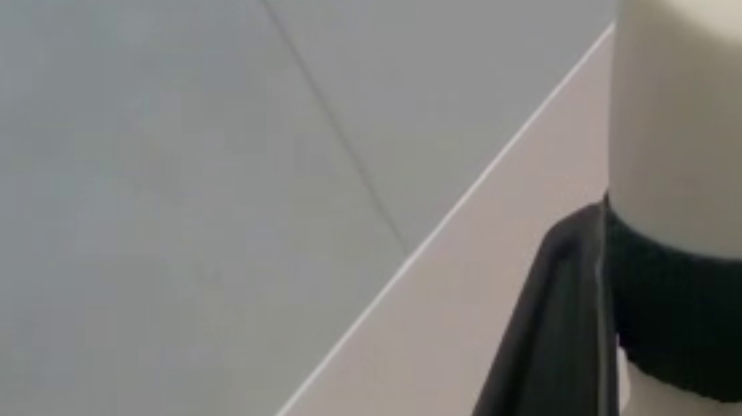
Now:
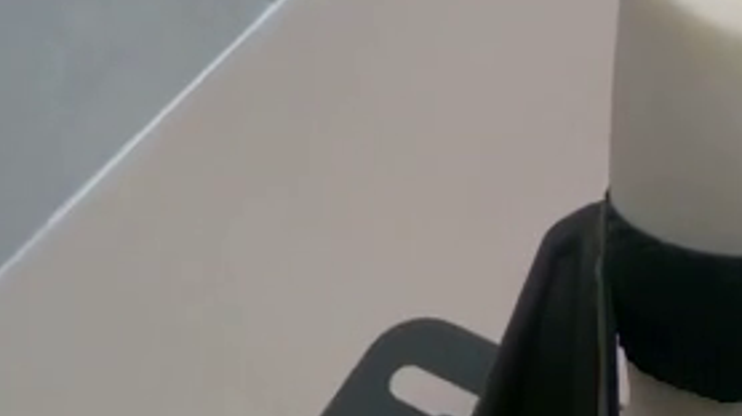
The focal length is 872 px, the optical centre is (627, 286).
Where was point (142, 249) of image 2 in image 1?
out of view
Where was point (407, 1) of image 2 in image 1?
[513, 247]
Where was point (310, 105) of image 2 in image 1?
[440, 345]
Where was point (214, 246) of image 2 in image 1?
out of view
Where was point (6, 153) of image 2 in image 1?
[205, 409]
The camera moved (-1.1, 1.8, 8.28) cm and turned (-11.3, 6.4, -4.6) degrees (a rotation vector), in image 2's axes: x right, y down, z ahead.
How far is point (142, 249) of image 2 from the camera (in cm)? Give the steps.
In image 1: out of view, so can't triangulate
Estimated depth ≈ 49.9 cm
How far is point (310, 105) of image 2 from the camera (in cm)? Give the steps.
In image 1: (440, 345)
Lens distortion: small
Corrected for the turn = (440, 345) rotated by (11.3, -6.4, 4.6) degrees = (336, 152)
Disparity in y = 152 − 105 = 47 px
Pixels from centre = 152 − 286 = -134 px
Depth = (focal length × move down − pixels from centre × move ahead) / disparity = (872 × 1.8 − (-134) × 8.28) / 47 = (1569.6 − (-1109.52)) / 47 = 2679.12 / 47 = 57.0 cm
